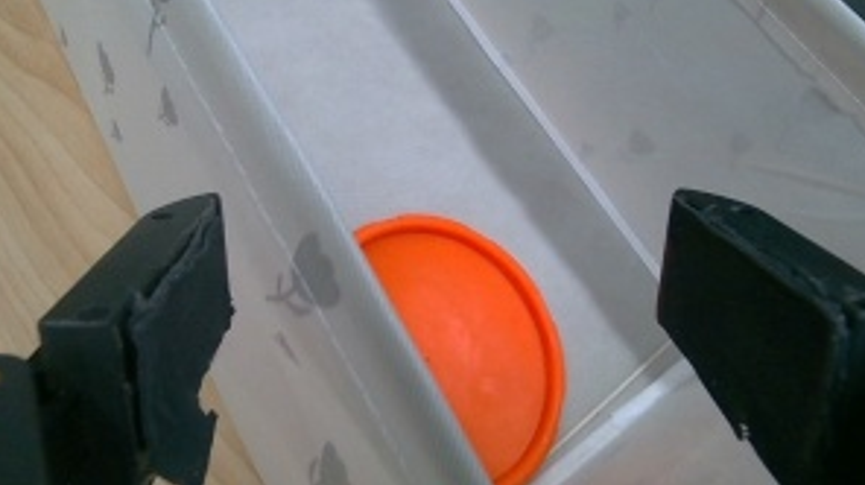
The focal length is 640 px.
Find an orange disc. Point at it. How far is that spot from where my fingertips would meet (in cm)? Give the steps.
Where the fingertips would meet: pixel (443, 220), depth ≈ 11.2 cm
Orange disc: pixel (471, 340), depth ≈ 33.9 cm
Forward = object depth − fingertip depth = 33.9 − 11.2 = 22.7 cm
Right of the fingertips ≈ 3.3 cm
Down from the fingertips ≈ 7.7 cm
Straight-line distance = √(forward² + right² + down²) = √(22.7² + 3.3² + 7.7²) = 24.2 cm
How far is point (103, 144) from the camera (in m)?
0.345
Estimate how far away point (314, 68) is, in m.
0.412
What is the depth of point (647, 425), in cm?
34.8
